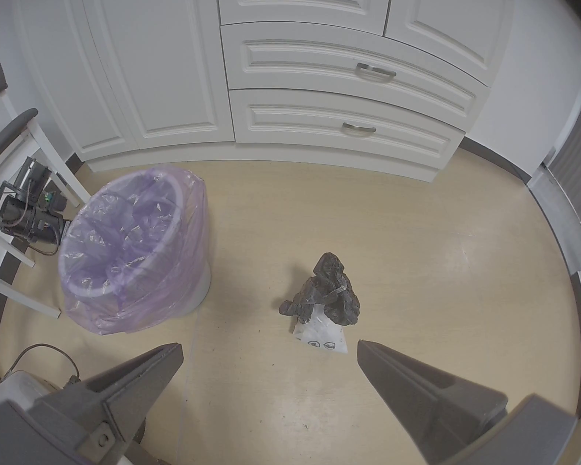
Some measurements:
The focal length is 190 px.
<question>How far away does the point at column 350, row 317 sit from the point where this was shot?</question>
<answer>25.9 cm</answer>
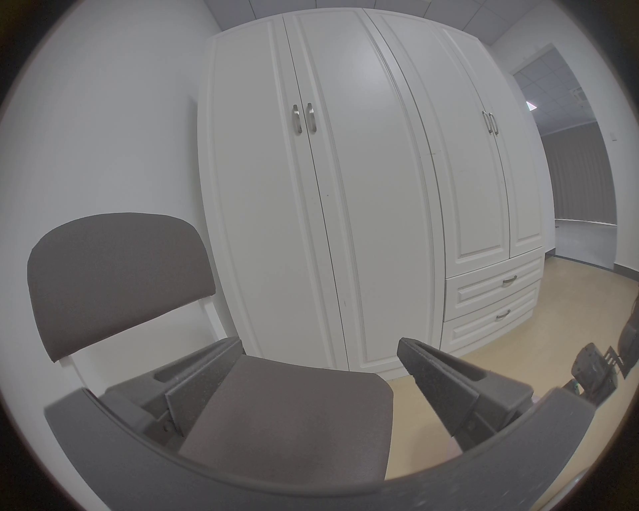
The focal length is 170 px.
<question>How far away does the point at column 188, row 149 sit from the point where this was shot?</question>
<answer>66.0 cm</answer>
